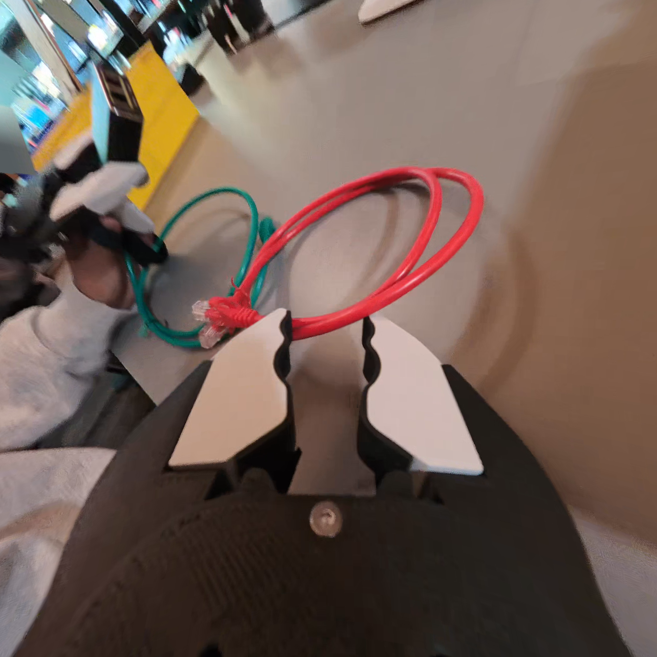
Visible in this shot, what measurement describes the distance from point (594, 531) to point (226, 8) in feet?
3.21

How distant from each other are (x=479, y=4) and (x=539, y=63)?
11.6 centimetres

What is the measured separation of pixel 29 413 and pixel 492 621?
434 millimetres

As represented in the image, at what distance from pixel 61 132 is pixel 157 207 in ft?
1.70

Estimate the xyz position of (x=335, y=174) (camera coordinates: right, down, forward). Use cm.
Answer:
(0.7, -13.9, 24.9)

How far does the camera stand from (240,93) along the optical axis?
452 mm

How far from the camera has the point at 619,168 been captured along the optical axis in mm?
137

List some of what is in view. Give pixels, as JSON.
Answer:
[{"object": "red cord", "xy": [426, 248]}]

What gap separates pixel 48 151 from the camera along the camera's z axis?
655 mm

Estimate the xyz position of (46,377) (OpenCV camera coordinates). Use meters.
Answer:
(-0.307, 0.053, 0.300)

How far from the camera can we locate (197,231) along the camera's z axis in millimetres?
344

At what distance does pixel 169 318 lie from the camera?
0.30m

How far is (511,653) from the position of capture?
37mm

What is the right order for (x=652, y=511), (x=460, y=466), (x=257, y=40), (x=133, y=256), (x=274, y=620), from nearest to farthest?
(x=274, y=620)
(x=460, y=466)
(x=652, y=511)
(x=133, y=256)
(x=257, y=40)

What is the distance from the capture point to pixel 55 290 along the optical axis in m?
0.82

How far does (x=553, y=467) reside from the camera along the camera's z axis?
110mm

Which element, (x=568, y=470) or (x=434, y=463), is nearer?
(x=434, y=463)

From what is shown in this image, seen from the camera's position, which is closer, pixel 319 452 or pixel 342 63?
pixel 319 452
